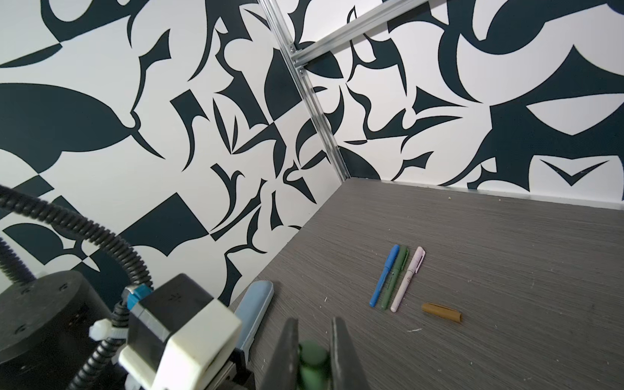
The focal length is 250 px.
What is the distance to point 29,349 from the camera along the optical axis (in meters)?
0.141

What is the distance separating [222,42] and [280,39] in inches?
6.79

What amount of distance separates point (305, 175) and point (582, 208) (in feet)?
2.142

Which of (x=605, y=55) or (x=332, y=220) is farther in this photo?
(x=332, y=220)

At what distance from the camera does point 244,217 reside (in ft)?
2.452

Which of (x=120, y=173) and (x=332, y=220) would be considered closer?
(x=120, y=173)

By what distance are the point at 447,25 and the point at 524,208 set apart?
14.00 inches

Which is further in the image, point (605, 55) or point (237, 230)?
point (237, 230)

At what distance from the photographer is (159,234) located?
620 mm

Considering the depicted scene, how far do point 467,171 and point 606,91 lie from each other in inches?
10.07

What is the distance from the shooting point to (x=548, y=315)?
0.351 metres

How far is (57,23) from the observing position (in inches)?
18.46

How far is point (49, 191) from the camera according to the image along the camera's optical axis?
494mm

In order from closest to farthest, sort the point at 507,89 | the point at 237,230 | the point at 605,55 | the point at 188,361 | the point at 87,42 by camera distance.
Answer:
the point at 188,361 → the point at 605,55 → the point at 507,89 → the point at 87,42 → the point at 237,230

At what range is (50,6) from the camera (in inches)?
18.15

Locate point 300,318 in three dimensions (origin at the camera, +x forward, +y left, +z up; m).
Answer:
(0.536, 0.024, -0.239)

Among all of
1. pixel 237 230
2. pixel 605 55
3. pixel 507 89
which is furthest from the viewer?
pixel 237 230

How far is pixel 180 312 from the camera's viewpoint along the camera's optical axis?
0.126 m

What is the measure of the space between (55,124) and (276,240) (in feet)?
1.865

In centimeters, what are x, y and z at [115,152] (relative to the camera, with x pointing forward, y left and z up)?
(54.7, 42.4, 8.8)

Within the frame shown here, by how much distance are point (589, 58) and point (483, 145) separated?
200 mm

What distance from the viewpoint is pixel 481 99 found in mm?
490

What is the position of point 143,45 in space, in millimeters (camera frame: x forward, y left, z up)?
(551, 372, 310)
